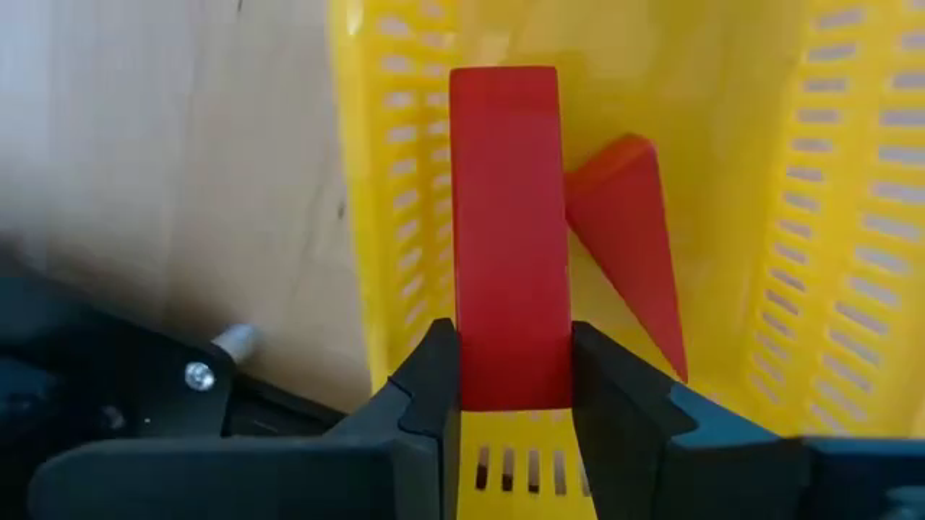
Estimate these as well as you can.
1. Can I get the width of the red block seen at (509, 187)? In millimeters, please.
22
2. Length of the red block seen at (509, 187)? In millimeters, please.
69
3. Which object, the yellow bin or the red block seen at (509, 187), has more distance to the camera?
yellow bin
